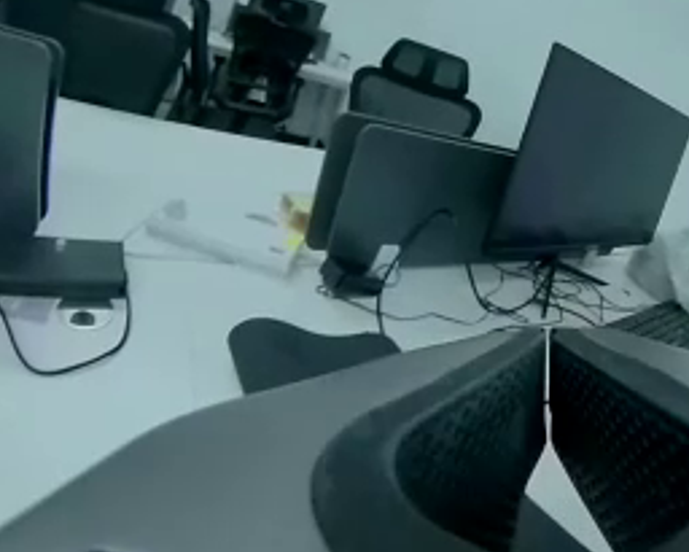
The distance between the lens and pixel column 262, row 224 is 0.743 m.
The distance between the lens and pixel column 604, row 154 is 0.623 m.
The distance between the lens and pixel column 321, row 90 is 3.275 m.
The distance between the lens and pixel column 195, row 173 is 0.900 m.
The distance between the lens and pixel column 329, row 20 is 3.079 m.
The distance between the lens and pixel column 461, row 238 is 0.758 m.
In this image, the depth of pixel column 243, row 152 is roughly 1.073 m.
